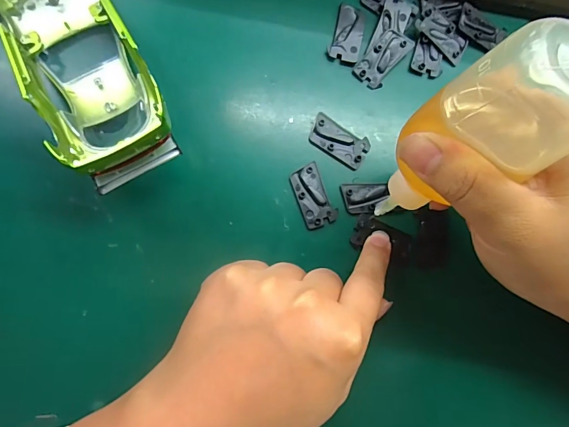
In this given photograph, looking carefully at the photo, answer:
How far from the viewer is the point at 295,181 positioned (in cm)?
22.2

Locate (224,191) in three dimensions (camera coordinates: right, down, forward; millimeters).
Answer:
(-33, -12, 221)

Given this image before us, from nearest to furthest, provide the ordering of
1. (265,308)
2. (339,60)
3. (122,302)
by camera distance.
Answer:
(265,308), (122,302), (339,60)

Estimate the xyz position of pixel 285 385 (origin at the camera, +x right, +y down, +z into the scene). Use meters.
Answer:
(0.001, 0.065, 0.154)

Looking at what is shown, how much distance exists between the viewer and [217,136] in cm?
22.3

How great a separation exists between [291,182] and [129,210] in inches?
3.47

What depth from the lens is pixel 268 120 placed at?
8.95 inches

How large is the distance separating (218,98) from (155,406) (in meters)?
0.156

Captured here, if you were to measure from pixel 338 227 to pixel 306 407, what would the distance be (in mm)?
96

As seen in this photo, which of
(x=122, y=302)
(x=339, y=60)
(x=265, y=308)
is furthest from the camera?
(x=339, y=60)

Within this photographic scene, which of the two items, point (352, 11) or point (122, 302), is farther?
point (352, 11)

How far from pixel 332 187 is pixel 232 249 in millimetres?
64

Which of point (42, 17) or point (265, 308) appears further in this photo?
point (42, 17)

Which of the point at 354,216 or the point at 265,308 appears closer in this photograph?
the point at 265,308

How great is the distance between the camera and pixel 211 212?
22.0cm

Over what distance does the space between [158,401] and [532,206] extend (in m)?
0.157

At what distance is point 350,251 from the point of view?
0.221 m

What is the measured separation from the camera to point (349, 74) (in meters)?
0.233

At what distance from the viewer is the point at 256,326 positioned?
16.0cm

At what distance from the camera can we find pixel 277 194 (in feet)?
0.727

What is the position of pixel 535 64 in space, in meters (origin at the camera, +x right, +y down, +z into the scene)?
(0.068, -0.040, 0.111)

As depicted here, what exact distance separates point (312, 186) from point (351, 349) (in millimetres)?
95

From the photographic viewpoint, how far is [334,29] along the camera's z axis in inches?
9.16
